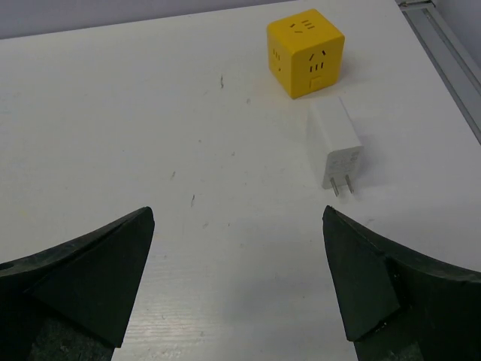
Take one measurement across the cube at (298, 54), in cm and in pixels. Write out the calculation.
Actual size ~ 8.6 cm
Edges: (269, 64), (343, 40)
Apparent size = sqrt((343 - 269)**2 + (64 - 40)**2) = 78 px
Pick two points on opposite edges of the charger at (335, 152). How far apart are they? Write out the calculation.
Actual size ~ 7.8 cm
Edges: (325, 97), (342, 185)
Apparent size = sqrt((342 - 325)**2 + (185 - 97)**2) = 90 px
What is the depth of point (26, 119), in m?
0.358
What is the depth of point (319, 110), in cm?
24.8
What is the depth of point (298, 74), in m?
0.303
